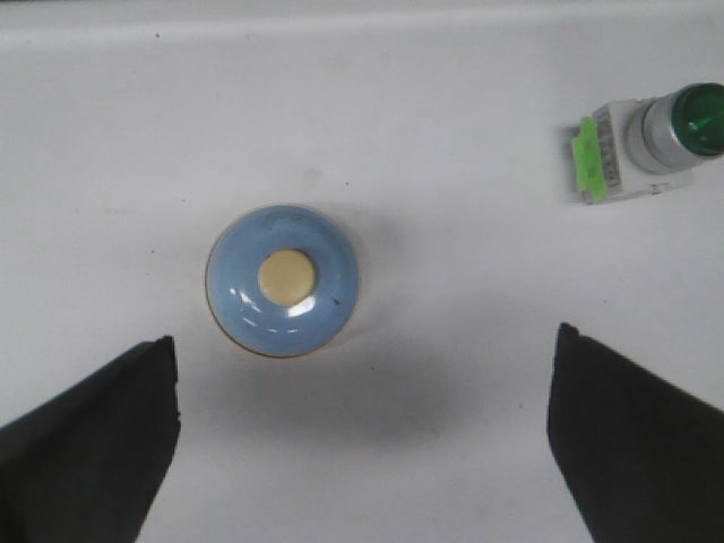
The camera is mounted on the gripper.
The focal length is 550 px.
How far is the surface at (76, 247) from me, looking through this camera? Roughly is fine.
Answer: 23 cm.
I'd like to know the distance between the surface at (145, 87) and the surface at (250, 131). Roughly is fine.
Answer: 5 cm.
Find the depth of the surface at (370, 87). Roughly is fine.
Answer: 26 cm.
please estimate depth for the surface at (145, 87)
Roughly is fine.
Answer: 24 cm.
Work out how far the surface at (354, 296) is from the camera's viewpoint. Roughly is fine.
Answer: 22 cm.
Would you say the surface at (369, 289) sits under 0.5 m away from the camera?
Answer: Yes.
